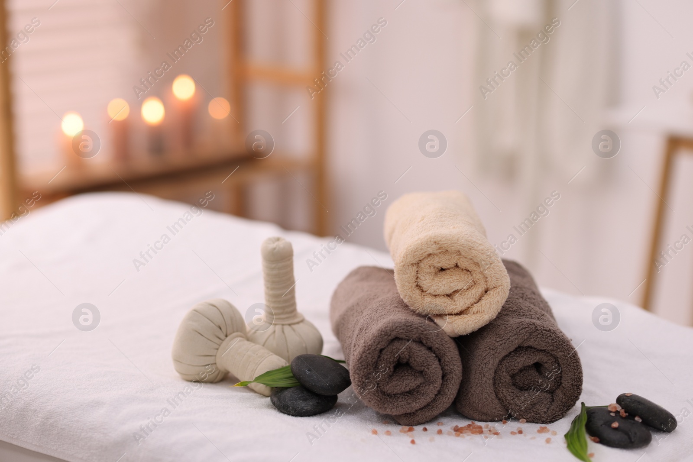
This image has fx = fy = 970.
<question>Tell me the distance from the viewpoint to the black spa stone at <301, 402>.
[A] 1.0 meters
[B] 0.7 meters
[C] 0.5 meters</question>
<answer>A</answer>
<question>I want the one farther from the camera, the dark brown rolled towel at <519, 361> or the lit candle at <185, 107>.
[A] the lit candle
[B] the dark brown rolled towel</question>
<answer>A</answer>
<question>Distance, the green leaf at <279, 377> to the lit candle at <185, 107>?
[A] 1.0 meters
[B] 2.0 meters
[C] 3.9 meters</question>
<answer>A</answer>
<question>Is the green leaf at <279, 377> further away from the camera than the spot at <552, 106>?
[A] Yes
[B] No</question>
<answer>B</answer>
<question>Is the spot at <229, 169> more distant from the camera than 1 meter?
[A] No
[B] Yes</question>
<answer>B</answer>
